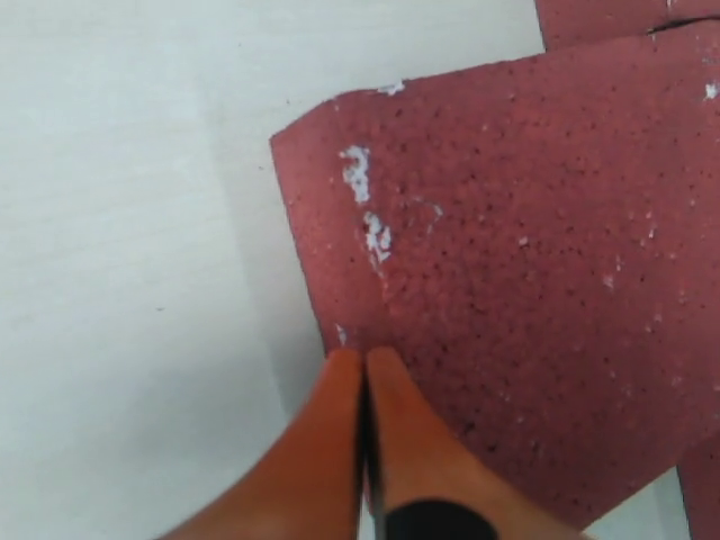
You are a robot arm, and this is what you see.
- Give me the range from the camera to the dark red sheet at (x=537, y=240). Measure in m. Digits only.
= 0.137
